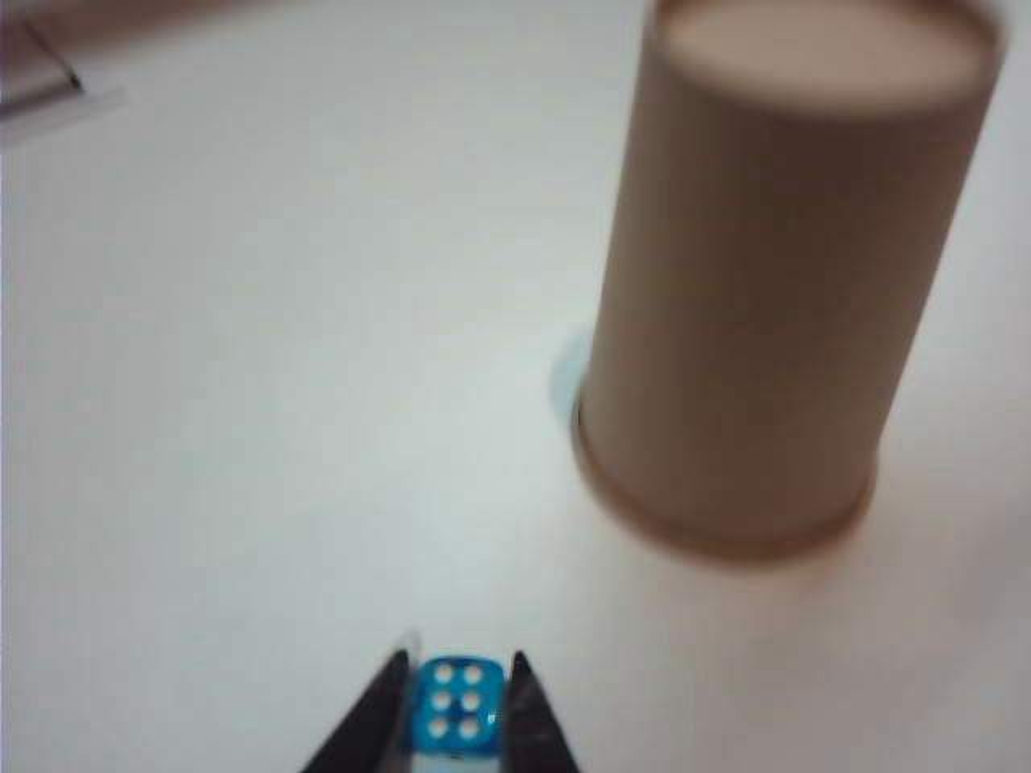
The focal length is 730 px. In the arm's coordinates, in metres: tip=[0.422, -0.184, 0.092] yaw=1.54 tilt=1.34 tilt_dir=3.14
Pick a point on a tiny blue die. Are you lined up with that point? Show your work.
Tiny blue die: pixel (455, 702)
Spot straight below the gripper: (459, 686)
Offset right in the picture ~ -0.001 m
Offset up in the picture ~ -0.002 m
Picture right, in the arm's axes = (cos(yaw), sin(yaw)) = (cos(1.54), sin(1.54)) = (0.031, 1.000)
Picture up, in the arm's axes = (-sin(yaw), cos(yaw)) = (-1.000, 0.031)
Move = offset right * picture right + offset up * picture up = -0.001 * (0.031, 1.000) + (-0.002) * (-1.000, 0.031) = (0.002, -0.001) m
Target = tip + move = (0.422, -0.184) + (0.002, -0.001) = (0.424, -0.185) m
Length of the move = sqrt(0.002**2 + (-0.001)**2) = 0.002 m
Lined up (within 0.02 m)? 0.002 < 0.02, so yes
